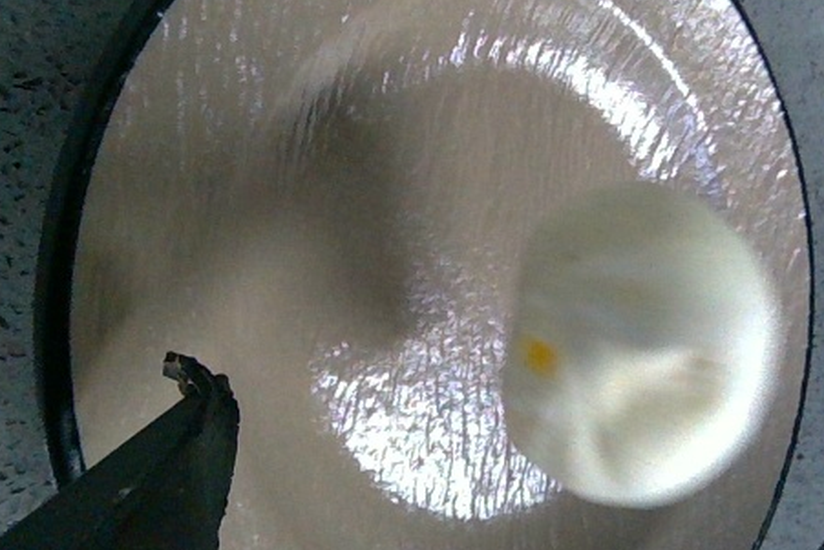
**Question:** Forward gap along the gripper's pointing direction between gripper tips and the plate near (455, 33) (millimeters)?
**Answer:** Around 104 mm forward.

**Question:** For alignment with the plate, is a rightward move of the end effector required? True or false?
**Answer:** false

**Question:** What is the vertical displacement of the plate from the gripper axis in the gripper frame (millimeters)?
**Answer:** Jog 26 mm up.

